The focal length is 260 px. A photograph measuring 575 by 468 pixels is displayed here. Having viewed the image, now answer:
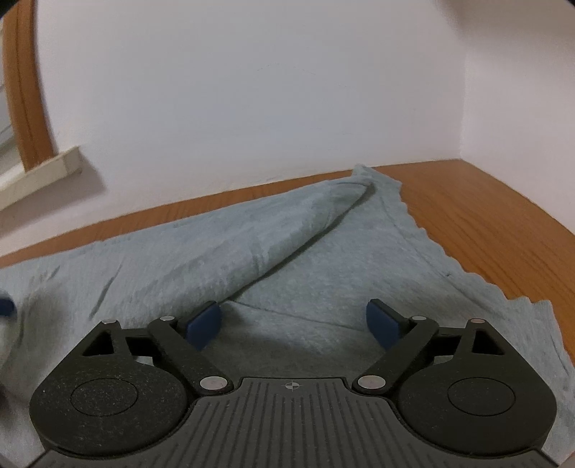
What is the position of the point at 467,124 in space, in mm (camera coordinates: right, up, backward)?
(277, 194, -350)

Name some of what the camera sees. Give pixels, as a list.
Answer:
- soft grey cloth garment (323,259)

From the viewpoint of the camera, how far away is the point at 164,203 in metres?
0.34

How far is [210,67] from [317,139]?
0.17 meters

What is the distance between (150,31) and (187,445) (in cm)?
36.6

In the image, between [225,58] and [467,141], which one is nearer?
[225,58]

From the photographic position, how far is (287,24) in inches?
9.67

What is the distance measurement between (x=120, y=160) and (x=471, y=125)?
52.1cm

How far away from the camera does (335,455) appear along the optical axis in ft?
0.12

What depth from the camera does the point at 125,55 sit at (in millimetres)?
216

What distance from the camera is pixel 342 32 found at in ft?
0.86

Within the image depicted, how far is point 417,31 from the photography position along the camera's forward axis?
267 mm

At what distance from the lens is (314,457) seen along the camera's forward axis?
36 millimetres

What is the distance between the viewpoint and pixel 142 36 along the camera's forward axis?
209mm

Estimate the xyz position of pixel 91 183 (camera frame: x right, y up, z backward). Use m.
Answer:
(-0.290, 0.083, -0.293)
